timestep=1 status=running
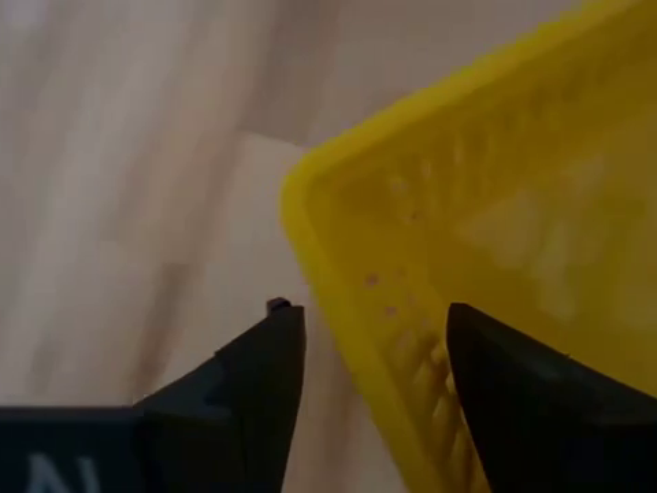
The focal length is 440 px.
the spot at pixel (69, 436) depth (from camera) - 3 centimeters
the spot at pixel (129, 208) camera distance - 17 centimeters
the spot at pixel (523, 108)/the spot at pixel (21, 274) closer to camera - the spot at pixel (523, 108)
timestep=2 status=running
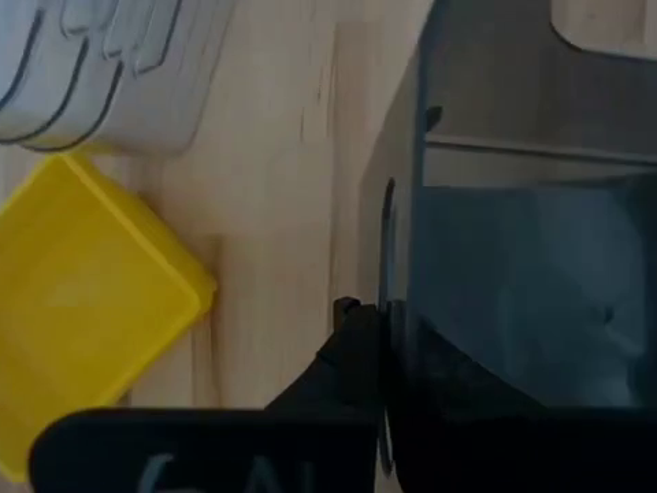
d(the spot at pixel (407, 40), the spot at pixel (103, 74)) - 19 centimeters
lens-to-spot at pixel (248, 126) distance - 30 centimeters
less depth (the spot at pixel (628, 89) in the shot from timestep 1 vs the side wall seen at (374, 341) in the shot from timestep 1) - the side wall seen at (374, 341) in the shot from timestep 1
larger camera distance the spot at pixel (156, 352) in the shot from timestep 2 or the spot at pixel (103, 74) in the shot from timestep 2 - the spot at pixel (156, 352) in the shot from timestep 2
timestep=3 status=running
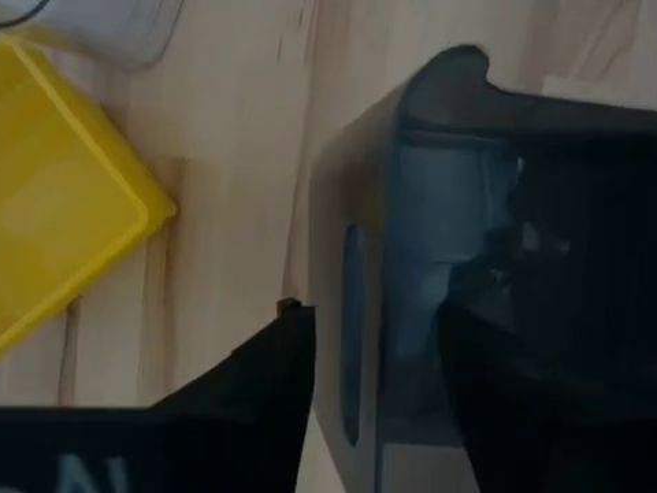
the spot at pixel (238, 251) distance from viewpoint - 30 centimeters
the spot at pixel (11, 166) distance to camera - 30 centimeters
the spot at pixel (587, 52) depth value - 27 centimeters
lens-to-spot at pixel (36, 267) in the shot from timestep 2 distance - 31 centimeters
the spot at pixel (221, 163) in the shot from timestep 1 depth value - 17 centimeters
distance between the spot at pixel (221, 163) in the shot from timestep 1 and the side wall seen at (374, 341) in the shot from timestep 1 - 11 centimeters
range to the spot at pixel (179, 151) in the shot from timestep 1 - 17 centimeters
